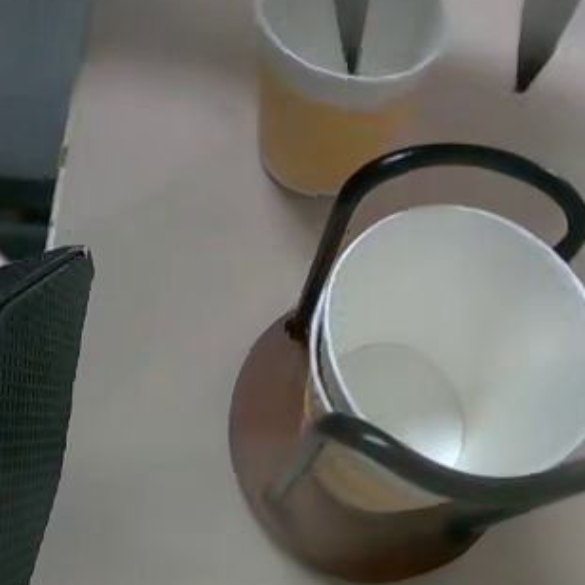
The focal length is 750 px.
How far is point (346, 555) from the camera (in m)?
0.25
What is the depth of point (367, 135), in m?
0.28
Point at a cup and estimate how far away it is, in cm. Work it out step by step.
Position in the image: (327, 122)
Edge pixels: (261, 71), (431, 66)
Span in pixels = √((431 - 261)² + (71 - 66)²) = 170 px
Actual span ≈ 6.1 cm
Depth = focal length · actual span / span in pixels = 750 · 6.1 / 170 = 26.9 cm
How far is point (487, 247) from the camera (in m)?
0.21
